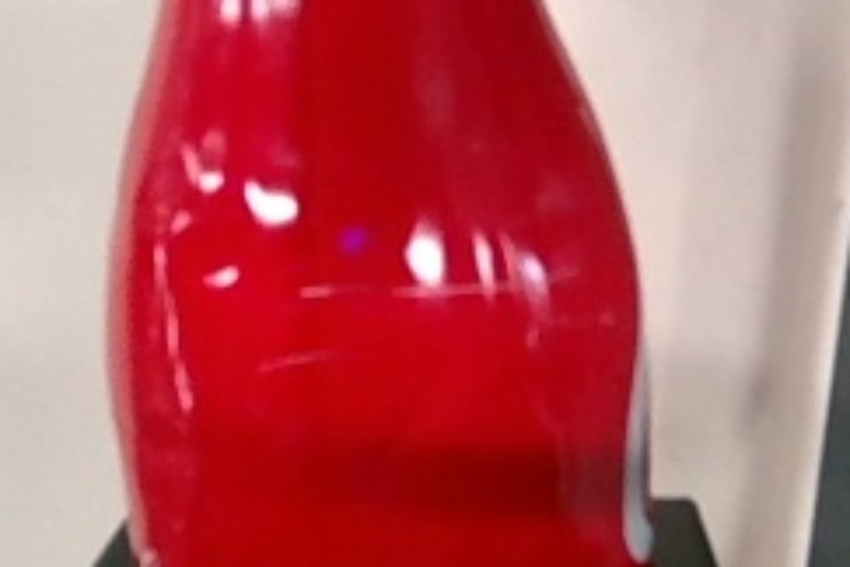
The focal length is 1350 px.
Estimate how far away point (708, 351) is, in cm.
21.8
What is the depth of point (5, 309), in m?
0.233
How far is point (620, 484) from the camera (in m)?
0.110
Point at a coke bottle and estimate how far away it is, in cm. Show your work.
Location: (379, 397)
Edge pixels: (125, 173), (607, 161)
Apparent span = √((607 − 125)² + (173 − 161)²) = 482 px
Actual span ≈ 3.7 cm
Distance = focal length × actual span / apparent span = 1350 × 3.7 / 482 = 10.4 cm
